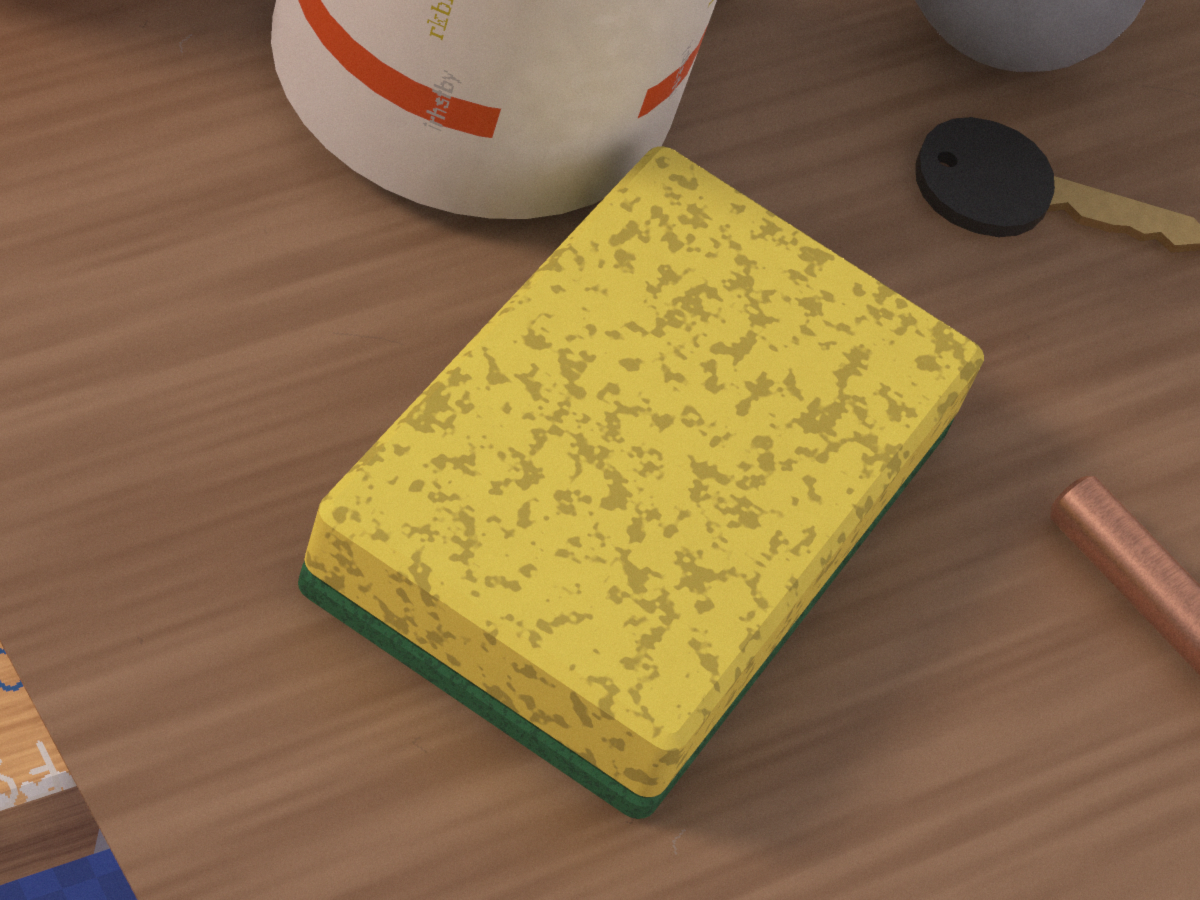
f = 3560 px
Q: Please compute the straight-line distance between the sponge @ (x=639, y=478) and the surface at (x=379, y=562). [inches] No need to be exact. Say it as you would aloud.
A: two inches
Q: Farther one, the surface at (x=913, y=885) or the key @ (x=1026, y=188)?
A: the key @ (x=1026, y=188)
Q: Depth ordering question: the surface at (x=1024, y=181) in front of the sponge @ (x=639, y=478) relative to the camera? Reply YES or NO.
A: NO
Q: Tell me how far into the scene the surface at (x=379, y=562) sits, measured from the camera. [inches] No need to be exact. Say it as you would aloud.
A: twenty-three inches
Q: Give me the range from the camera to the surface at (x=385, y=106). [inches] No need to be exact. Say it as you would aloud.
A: twenty-five inches
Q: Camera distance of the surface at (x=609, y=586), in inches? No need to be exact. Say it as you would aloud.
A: twenty-three inches
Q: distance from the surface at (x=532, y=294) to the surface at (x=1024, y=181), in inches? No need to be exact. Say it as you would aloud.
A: five inches
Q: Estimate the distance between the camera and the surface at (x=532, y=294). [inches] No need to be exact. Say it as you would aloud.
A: twenty-four inches
